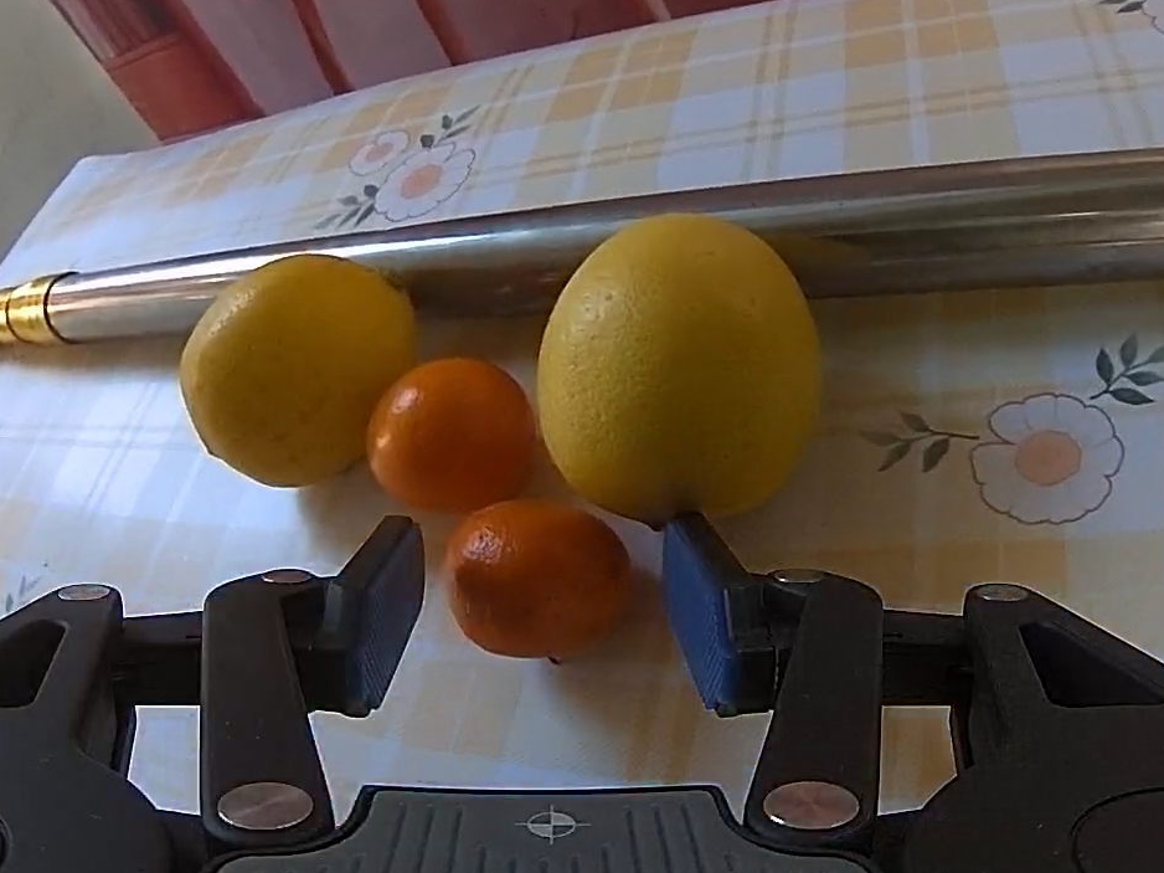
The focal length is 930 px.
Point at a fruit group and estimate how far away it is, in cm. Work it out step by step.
Position in the image: (289, 359)
Edge pixels: (235, 468), (349, 262)
Size in pixels = sqrt((349 - 235)**2 + (468 - 262)**2) = 235 px
Actual size ~ 5.9 cm
Distance from the camera = focal length * actual size / size in pixels = 930 * 5.9 / 235 = 23.3 cm
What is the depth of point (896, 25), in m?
0.27
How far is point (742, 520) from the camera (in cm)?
18.3
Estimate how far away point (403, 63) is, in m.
0.78
